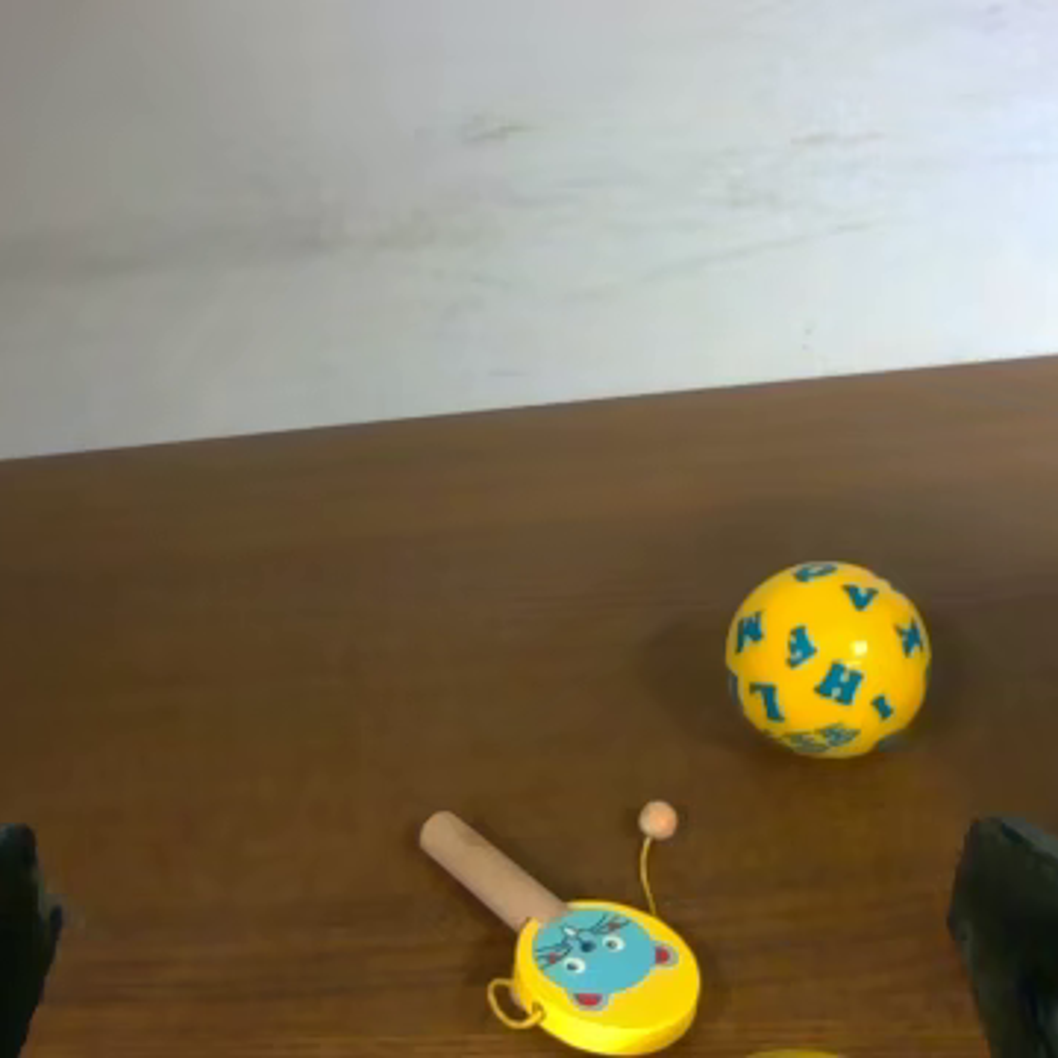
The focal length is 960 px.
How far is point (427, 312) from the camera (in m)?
0.618
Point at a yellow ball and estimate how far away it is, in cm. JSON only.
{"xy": [824, 650], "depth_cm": 31.4}
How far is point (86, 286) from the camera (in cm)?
61.5
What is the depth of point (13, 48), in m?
0.553
